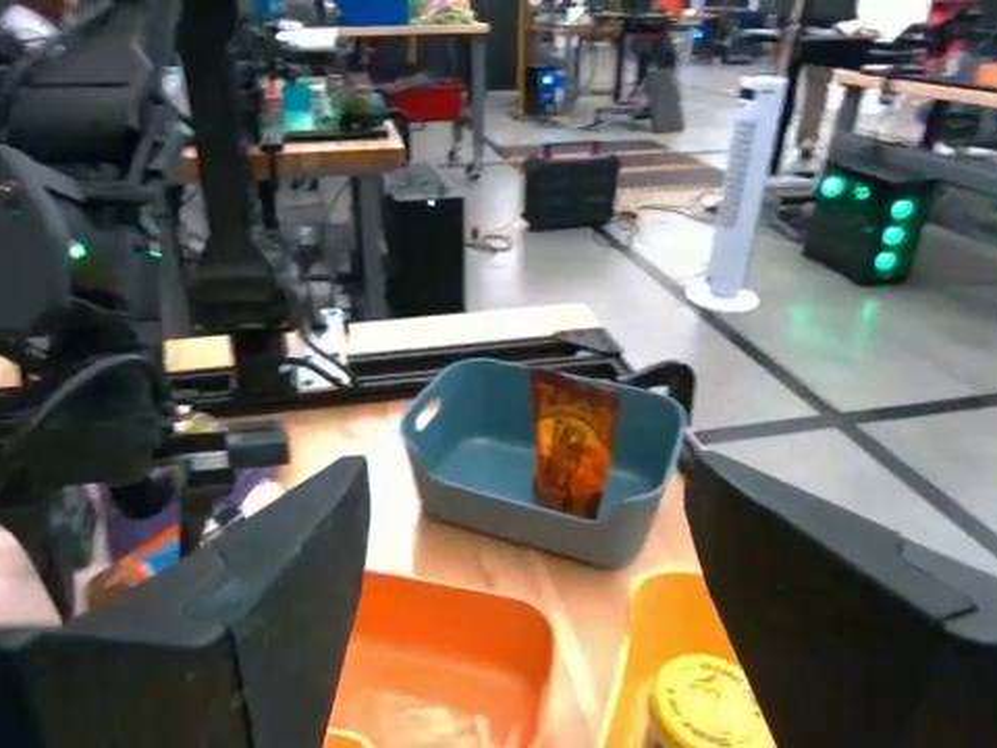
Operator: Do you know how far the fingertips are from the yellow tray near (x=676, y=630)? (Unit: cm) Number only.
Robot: 33.7
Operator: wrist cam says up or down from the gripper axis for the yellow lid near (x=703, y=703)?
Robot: down
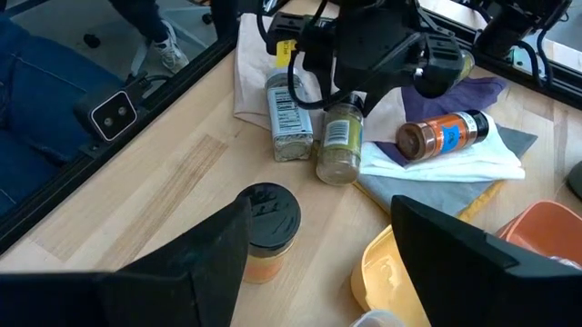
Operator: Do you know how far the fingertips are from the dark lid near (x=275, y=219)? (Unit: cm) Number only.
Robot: 7.9
